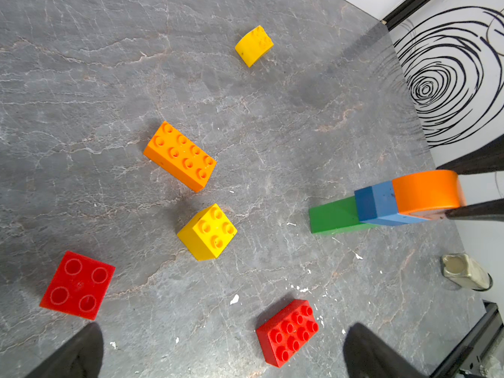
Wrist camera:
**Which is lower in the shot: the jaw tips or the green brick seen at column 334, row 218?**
The jaw tips

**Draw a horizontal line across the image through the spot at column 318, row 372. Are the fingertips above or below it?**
Above

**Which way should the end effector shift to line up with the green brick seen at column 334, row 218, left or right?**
Right

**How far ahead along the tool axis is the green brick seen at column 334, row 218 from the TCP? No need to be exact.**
7 inches

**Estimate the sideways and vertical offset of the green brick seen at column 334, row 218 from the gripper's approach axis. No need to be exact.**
5 inches to the right, 3 inches down

